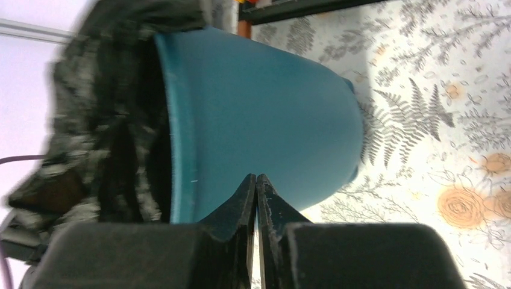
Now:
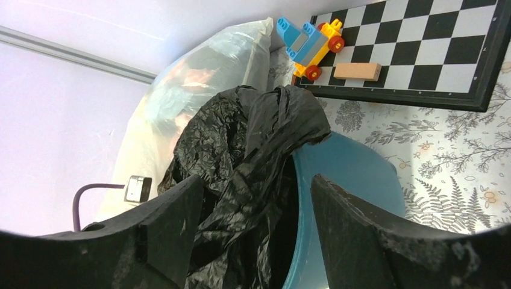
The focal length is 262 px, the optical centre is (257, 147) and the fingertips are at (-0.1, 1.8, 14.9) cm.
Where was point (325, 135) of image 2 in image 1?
[191, 18]
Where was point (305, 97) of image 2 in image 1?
out of view
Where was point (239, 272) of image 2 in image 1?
[122, 213]
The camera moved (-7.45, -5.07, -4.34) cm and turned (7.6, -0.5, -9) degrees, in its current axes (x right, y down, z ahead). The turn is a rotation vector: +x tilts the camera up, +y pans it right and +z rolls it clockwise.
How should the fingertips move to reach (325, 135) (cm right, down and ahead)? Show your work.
Match in image 1: (191, 18)
Lens distortion: small
With the camera's turn undone = (191, 18) rotated by (-7.6, 0.5, 9) degrees = (214, 51)
Parallax in x = 214 - 325 = -111 px
Pixels from centre = 214 - 257 = -43 px
Depth = (focal length * move right - pixels from centre * move ahead) / parallax = (262 * (-7.45) - (-43) * (-4.34)) / (-111) = (-1951.9 - 186.62) / (-111) = -2138.52 / (-111) = 19.3 cm
Right of the camera = (x - centre x) * depth / focal length = (325 - 257) * 19.3 / 262 = 5.0 cm
Down from the camera = (y - centre y) * depth / focal length = (135 - 147) * 19.3 / 262 = -0.9 cm
From the fingertips = (right, down, depth) - fingertips = (5.0, -0.9, 19.3) - (-0.1, 1.8, 14.9) = (5.1, -2.7, 4.4) cm
Between the fingers? no
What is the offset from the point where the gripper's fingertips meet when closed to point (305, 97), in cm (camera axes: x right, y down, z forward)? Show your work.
Match in image 1: out of view, so can't triangulate
Estimated depth ≈ 20.5 cm
Right of the camera = (x - centre x) * depth / focal length = (305 - 257) * 20.5 / 262 = 3.8 cm
Down from the camera = (y - centre y) * depth / focal length = (97 - 147) * 20.5 / 262 = -3.9 cm
From the fingertips = (right, down, depth) - fingertips = (3.8, -3.9, 20.5) - (-0.1, 1.8, 14.9) = (3.9, -5.7, 5.6) cm
Between the fingers? no
